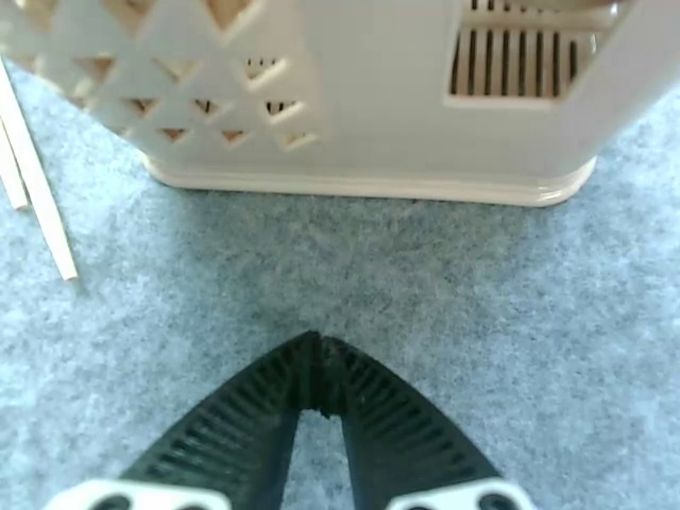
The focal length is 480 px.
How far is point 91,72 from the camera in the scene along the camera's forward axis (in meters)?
0.096

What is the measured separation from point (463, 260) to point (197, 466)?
0.305 ft

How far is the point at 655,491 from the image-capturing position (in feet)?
0.417

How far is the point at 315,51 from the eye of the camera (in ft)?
0.268

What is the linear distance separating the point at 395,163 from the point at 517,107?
41mm

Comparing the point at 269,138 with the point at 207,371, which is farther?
the point at 207,371

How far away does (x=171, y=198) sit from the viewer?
0.157 m

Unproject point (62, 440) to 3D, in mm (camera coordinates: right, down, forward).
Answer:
(-87, 55, 143)

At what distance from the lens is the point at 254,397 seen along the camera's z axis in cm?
10.0

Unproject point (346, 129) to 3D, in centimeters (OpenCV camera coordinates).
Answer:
(-0.1, -2.9, 11.1)

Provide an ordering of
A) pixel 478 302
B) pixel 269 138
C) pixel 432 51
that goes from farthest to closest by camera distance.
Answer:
1. pixel 478 302
2. pixel 269 138
3. pixel 432 51

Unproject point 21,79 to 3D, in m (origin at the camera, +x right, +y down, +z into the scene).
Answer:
(-0.118, -0.063, 0.170)

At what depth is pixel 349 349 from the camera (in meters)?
0.120

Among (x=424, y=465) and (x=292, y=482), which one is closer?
(x=424, y=465)

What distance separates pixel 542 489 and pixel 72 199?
168 mm

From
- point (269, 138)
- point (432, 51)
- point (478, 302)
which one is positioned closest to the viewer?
point (432, 51)

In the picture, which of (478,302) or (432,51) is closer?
(432,51)

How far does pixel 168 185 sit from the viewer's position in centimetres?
15.8

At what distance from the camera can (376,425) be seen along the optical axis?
9.4cm

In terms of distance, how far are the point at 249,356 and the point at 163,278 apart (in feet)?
0.123

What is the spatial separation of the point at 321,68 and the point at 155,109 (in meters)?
0.045

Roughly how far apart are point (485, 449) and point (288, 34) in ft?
0.380

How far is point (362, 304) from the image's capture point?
144 mm
